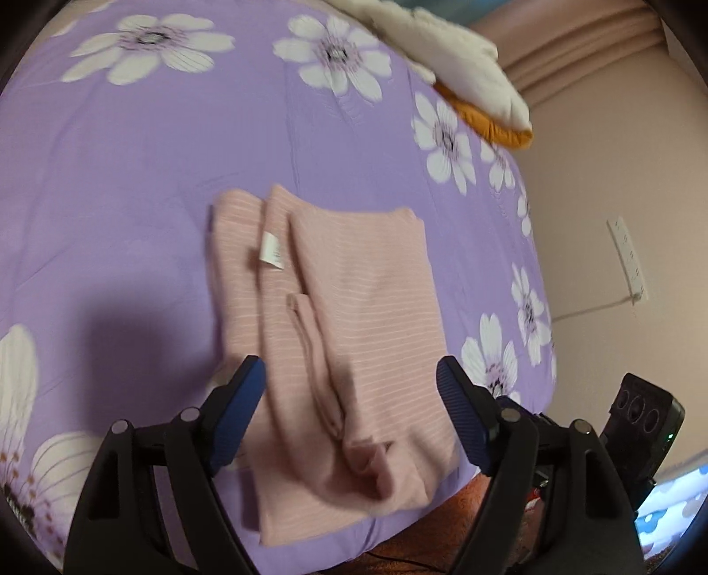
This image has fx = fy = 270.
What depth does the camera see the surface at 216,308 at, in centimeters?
15.9 cm, roughly.

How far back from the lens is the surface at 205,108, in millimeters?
Roughly 195 mm from the viewpoint.

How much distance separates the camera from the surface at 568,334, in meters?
Its depth is about 0.950 m.

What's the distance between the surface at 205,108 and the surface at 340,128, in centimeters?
18.1 cm

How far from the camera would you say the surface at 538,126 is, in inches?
Depth: 44.8 in.

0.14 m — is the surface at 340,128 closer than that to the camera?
no

